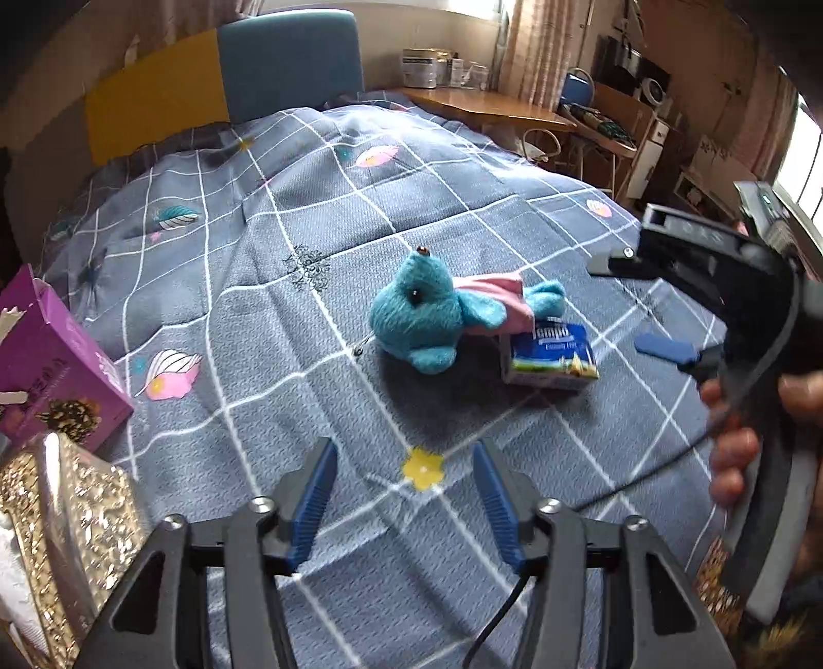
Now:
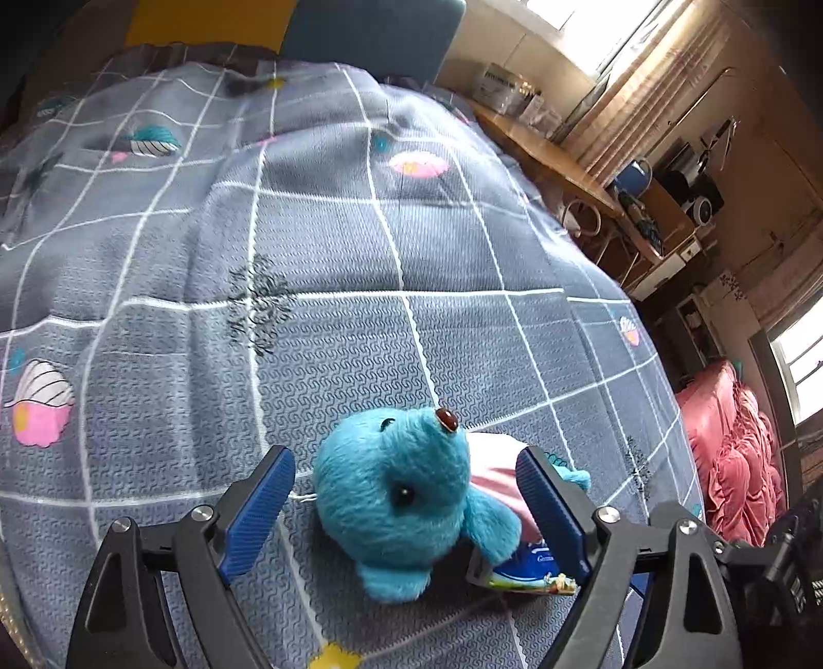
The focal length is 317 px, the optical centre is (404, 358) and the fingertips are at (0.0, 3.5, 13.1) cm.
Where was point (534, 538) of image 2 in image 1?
[528, 323]
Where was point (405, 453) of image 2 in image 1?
[407, 273]
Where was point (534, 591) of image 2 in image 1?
[556, 374]
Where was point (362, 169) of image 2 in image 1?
[339, 175]
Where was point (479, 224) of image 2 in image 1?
[434, 176]
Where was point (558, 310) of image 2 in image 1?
[517, 208]
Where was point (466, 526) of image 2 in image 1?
[463, 309]
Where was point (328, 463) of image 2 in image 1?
[374, 307]
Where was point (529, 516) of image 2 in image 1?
[512, 304]
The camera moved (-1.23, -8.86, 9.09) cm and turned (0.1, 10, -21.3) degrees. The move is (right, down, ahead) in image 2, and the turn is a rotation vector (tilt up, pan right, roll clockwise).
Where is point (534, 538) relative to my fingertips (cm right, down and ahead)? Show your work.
In image 1: (528, 323)
Lens distortion: too large to triangulate
Depth by eye ~ 13.2 cm
Right of the camera ~ 6.6 cm
Down from the camera ~ 9.1 cm
From the fingertips = (right, down, depth) - fingertips = (6.6, 9.1, 13.2) - (0.0, 3.5, 13.1) = (6.6, 5.6, 0.1) cm
Between the fingers? no
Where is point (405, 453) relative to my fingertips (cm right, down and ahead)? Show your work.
In image 1: (407, 273)
Lens distortion: small
Corrected for the turn = (407, 273) rotated by (-0.1, -10, 21.3) degrees = (383, 270)
Disparity in y = 270 - 453 = -183 px
Pixels from centre = 270 - 358 = -88 px
Depth = (focal length * move down - pixels from centre * move ahead) / disparity = (317 * (-8.86) - (-88) * 9.09) / (-183) = (-2808.62 - (-799.92)) / (-183) = -2008.7 / (-183) = 11.0 cm
Right of the camera = (x - centre x) * depth / focal length = (405 - 404) * 11.0 / 317 = 0.0 cm
Down from the camera = (y - centre y) * depth / focal length = (453 - 358) * 11.0 / 317 = 3.3 cm
From the fingertips = (right, down, depth) - fingertips = (0.0, 3.3, 11.0) - (0.0, 3.5, 13.1) = (0.0, -0.2, -2.1) cm
Between the fingers? yes
